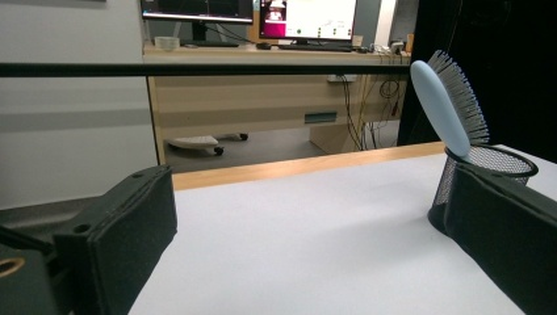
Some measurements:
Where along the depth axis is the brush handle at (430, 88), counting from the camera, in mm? Around 281 mm.
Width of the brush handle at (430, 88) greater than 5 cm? no
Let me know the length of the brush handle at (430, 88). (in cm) About 11.6 cm, I think.
